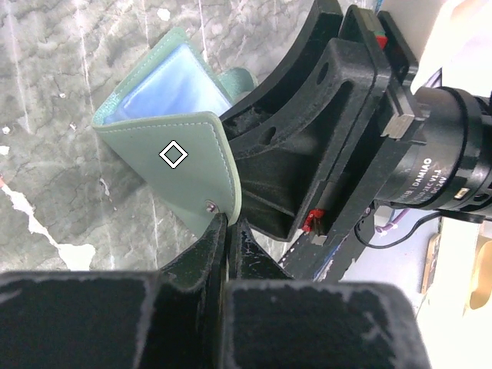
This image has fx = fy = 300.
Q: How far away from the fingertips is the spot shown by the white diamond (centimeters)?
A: approximately 4.9 centimeters
